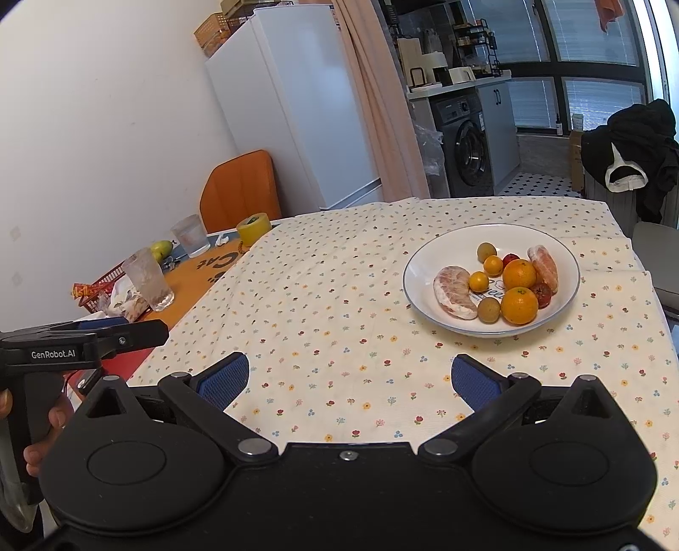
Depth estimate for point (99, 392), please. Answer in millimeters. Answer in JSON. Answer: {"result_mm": 65}
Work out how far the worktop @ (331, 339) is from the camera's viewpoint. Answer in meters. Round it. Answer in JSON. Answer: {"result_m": 0.37}
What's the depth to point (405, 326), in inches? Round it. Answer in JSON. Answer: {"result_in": 14}
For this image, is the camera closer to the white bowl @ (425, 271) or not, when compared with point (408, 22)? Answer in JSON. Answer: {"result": true}
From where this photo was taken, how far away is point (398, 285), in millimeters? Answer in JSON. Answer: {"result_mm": 420}
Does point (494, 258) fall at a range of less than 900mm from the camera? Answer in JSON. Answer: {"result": true}
